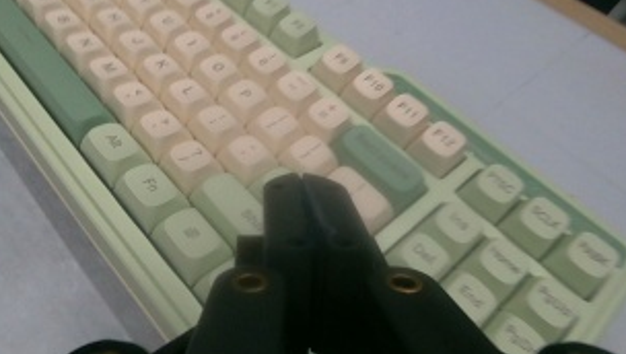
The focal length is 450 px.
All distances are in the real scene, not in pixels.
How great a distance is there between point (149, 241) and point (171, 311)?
0.026 metres

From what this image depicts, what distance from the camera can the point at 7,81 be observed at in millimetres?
169

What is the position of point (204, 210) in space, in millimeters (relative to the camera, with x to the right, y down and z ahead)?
(-37, 12, 149)

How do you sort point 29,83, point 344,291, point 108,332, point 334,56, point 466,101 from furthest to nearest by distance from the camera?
point 466,101 > point 334,56 > point 29,83 > point 108,332 > point 344,291

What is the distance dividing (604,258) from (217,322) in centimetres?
15.2

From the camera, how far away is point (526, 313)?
5.93 inches

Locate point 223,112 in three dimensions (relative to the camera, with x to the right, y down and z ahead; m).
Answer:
(-0.035, -0.025, 0.174)

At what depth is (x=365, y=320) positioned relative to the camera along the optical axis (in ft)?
0.239

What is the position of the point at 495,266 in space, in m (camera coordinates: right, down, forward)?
(0.060, 0.030, 0.155)

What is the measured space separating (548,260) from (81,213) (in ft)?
0.546

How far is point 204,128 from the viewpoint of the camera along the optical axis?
0.168 m

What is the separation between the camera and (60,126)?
0.535 feet

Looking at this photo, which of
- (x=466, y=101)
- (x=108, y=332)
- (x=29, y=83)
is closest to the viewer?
(x=108, y=332)

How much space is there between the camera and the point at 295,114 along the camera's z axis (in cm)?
18.4

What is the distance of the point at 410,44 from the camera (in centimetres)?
29.8

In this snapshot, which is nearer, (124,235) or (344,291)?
(344,291)

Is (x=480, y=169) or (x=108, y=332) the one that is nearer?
(x=108, y=332)

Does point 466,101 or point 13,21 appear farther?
point 466,101

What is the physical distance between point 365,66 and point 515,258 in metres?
0.101

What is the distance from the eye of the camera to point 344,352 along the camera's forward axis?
7.9cm

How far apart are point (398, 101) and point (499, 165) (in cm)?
4.6

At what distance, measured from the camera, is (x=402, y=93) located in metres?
0.204

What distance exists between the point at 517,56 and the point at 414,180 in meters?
0.197
